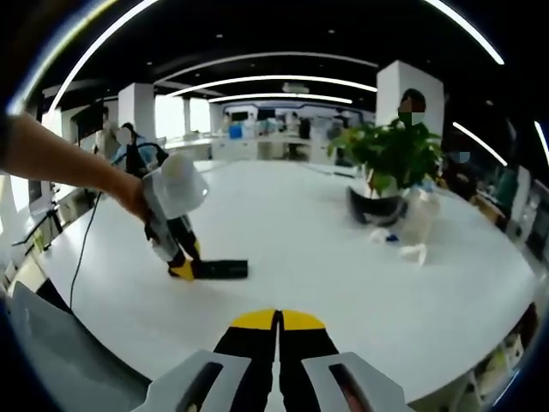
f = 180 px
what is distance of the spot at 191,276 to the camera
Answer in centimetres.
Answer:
27.1 centimetres.
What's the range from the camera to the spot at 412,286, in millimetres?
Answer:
254 millimetres.
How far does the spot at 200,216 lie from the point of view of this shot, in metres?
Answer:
0.475 metres.
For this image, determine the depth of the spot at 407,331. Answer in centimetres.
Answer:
17.9 centimetres.
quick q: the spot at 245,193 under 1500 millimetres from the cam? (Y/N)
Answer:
Y.
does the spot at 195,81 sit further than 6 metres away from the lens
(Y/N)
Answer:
N.
